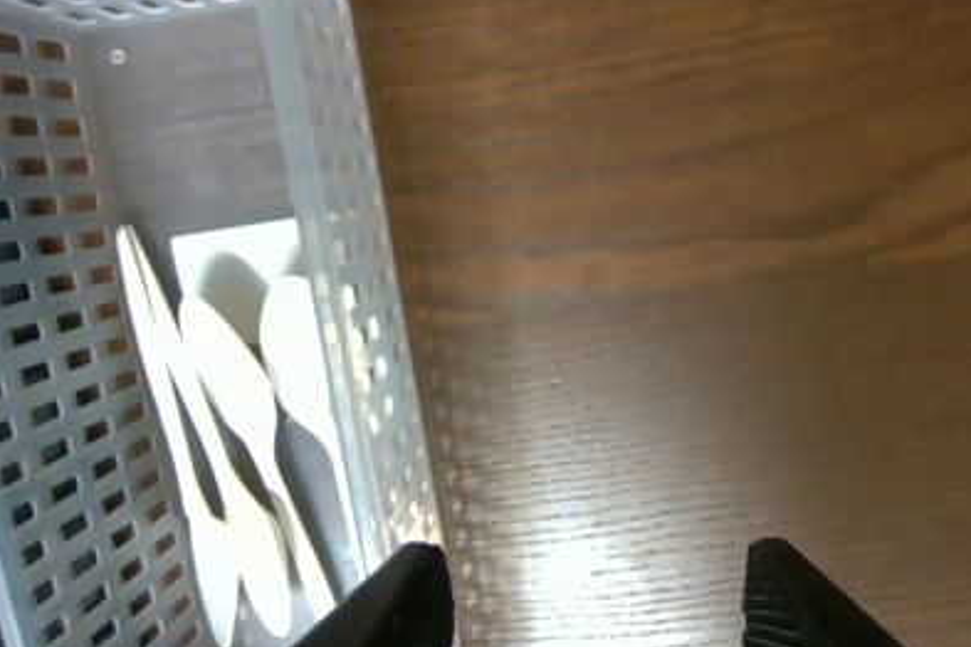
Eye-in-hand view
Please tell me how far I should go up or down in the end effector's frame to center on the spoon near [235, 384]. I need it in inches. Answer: down 3.2
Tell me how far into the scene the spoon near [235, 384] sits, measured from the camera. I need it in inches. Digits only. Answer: 11.9
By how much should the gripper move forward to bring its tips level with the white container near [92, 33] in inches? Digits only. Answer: 9.2
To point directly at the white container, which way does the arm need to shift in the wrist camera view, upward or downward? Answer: up
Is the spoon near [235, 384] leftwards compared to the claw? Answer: Yes.
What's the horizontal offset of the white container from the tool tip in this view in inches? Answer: left 7.1
